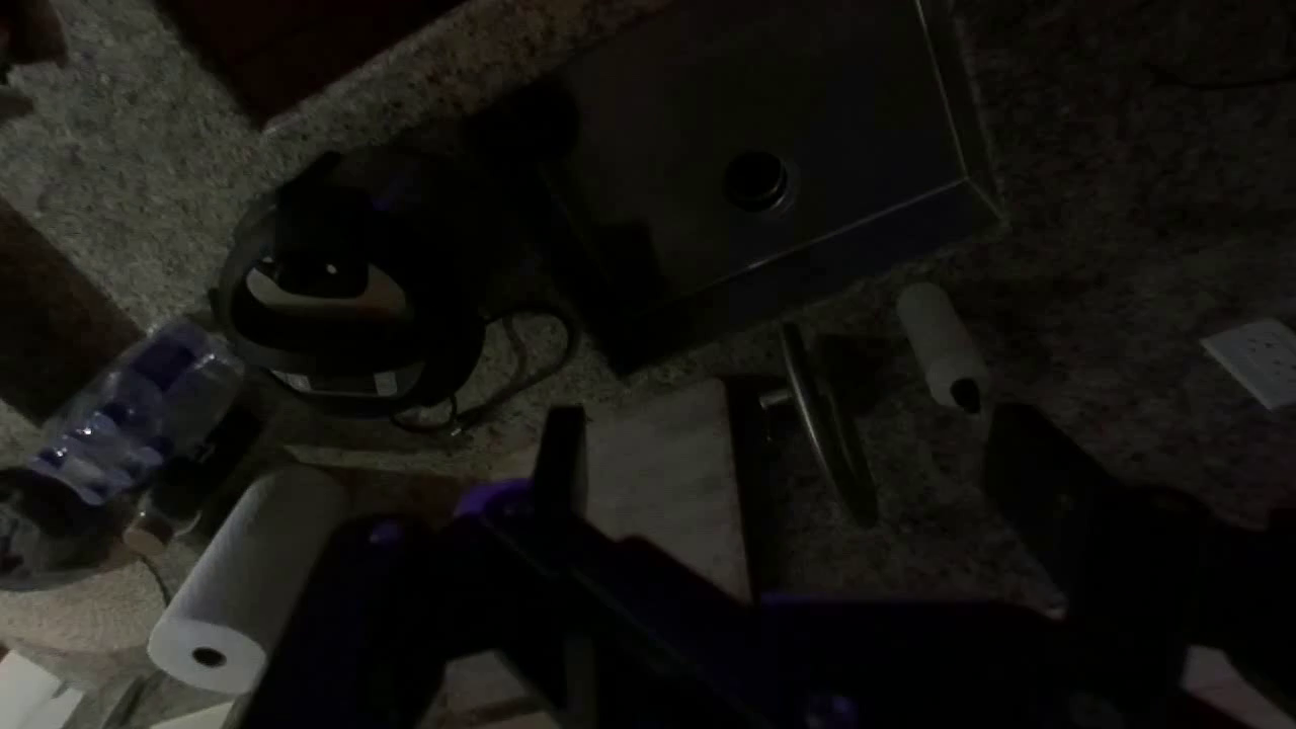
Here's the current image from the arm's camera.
The depth of the tap @ x=815, y=414 is 63 cm.
The physical width of the white bottle @ x=938, y=339 comes out to 6 cm.
Depth-wise, of the steel sink @ x=881, y=238 and the white bottle @ x=938, y=339, the nearer is the white bottle.
Of the two, the pale board @ x=669, y=465 and the round black appliance @ x=348, y=304, the one nearest the camera is the round black appliance.
